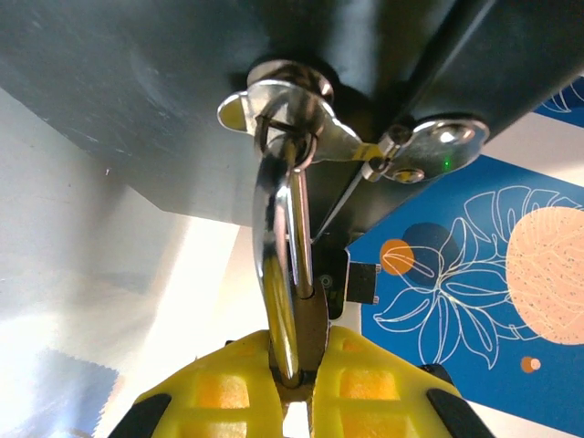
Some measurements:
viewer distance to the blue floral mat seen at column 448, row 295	61.0 cm
